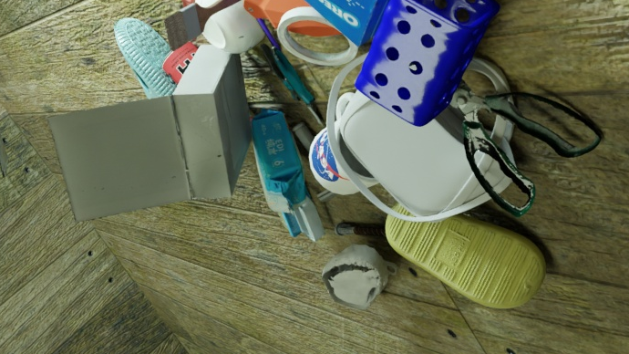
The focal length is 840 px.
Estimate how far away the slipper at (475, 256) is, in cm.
99.2
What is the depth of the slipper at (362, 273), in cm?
127.2
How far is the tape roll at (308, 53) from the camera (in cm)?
93.6
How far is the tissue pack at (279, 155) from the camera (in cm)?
122.9
